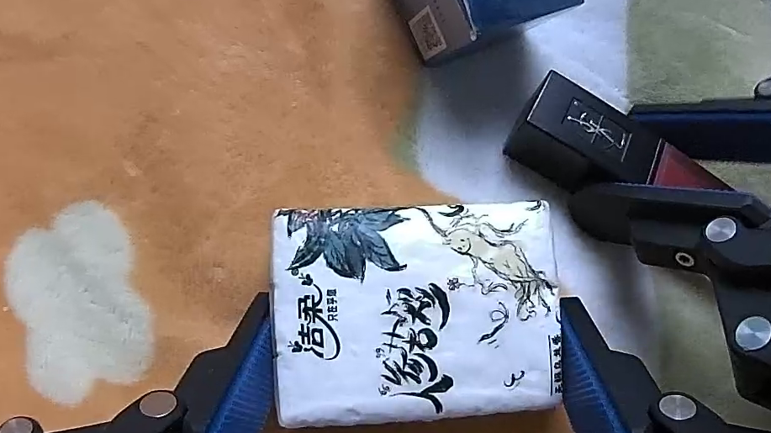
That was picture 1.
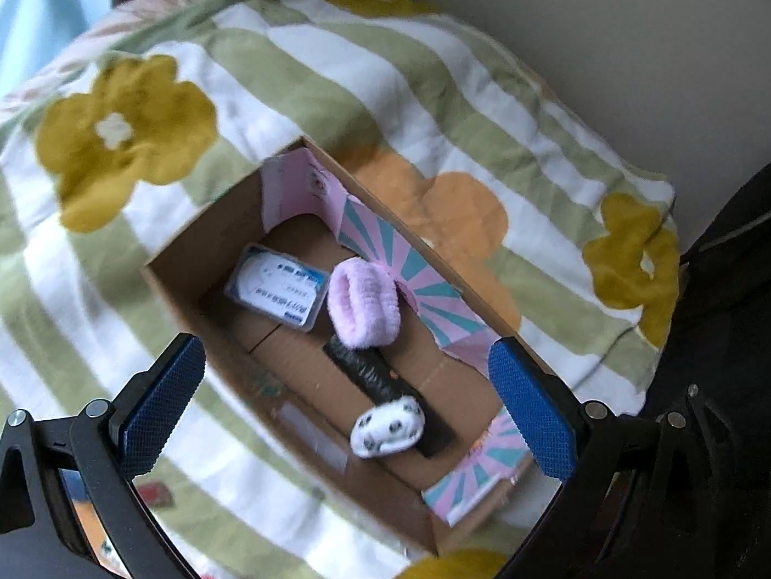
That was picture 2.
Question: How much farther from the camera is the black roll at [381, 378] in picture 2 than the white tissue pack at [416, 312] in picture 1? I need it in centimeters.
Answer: 15.5 cm

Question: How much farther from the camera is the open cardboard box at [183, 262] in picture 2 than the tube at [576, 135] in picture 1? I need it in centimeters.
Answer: 11.5 cm

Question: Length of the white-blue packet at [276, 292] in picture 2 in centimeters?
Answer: 8.0 cm

